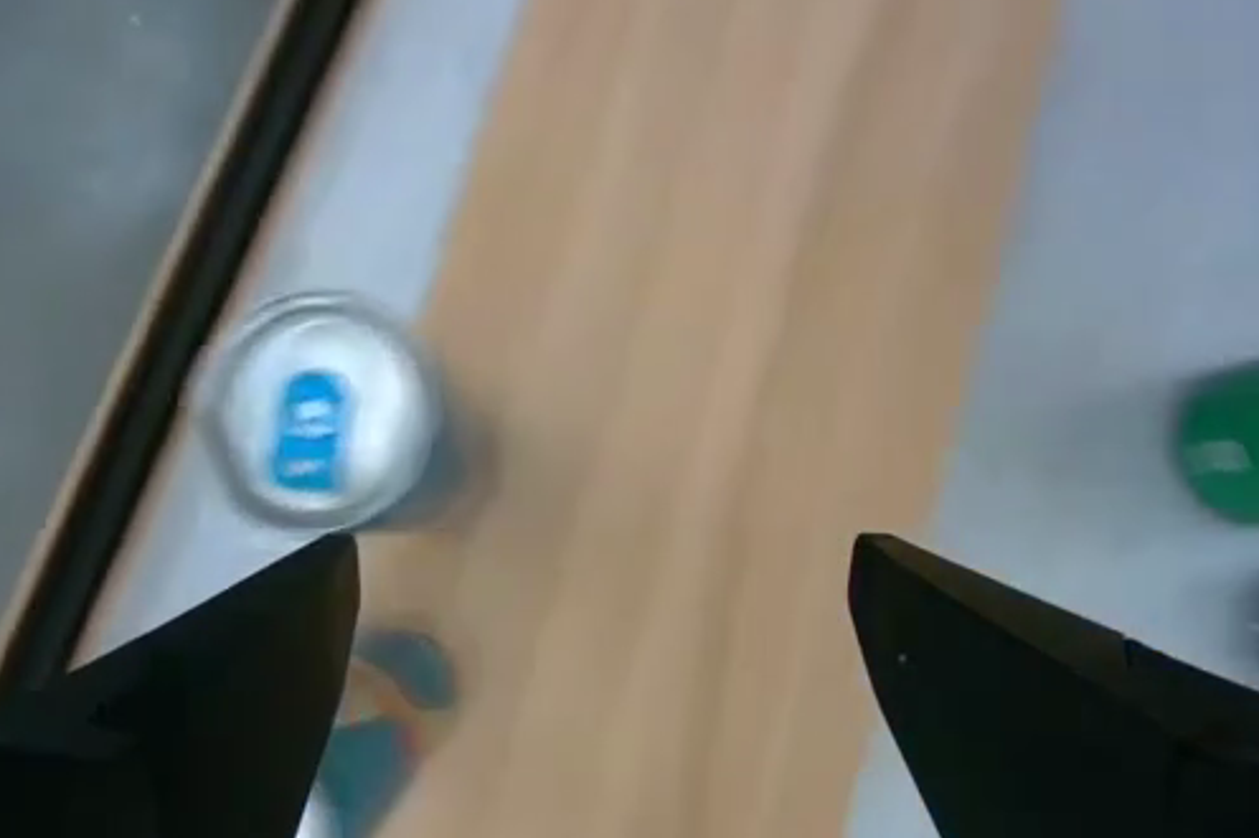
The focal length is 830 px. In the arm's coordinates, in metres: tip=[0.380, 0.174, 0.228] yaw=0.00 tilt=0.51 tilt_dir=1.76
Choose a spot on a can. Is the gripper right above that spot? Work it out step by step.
Can: pixel (328, 425)
Where the gripper would land: (606, 555)
Gap right in the image: about -0.055 m
Gap up in the image: about 0.028 m
Image right, in the arm's axes = (cos(yaw), sin(yaw)) = (cos(0.00), sin(0.00)) = (1.000, 0.000)
Image up, in the arm's axes = (-sin(yaw), cos(yaw)) = (0.000, 1.000)
Move = gap right * image right + gap up * image up = -0.055 * (1.000, 0.000) + 0.028 * (0.000, 1.000) = (-0.055, 0.028) m
New position = tip + move = (0.380, 0.174) + (-0.055, 0.028) = (0.325, 0.202) m
Length of the move = sqrt((-0.055)^2 + 0.028^2) = 0.062 m
Lined up (within 0.02 m)? 0.062 >= 0.02, so no
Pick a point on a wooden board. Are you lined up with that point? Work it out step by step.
Wooden board: pixel (711, 288)
Where the gripper would land: (606, 555)
Gap right in the image: about 0.040 m
Gap up in the image: about 0.097 m
Image right, in the arm's axes = (cos(yaw), sin(yaw)) = (cos(0.00), sin(0.00)) = (1.000, 0.000)
Image up, in the arm's axes = (-sin(yaw), cos(yaw)) = (0.000, 1.000)
Move = gap right * image right + gap up * image up = 0.040 * (1.000, 0.000) + 0.097 * (0.000, 1.000) = (0.040, 0.097) m
New position = tip + move = (0.380, 0.174) + (0.040, 0.097) = (0.420, 0.271) m
Length of the move = sqrt(0.040^2 + 0.097^2) = 0.105 m
Lined up (within 0.02 m)? 0.105 >= 0.02, so no
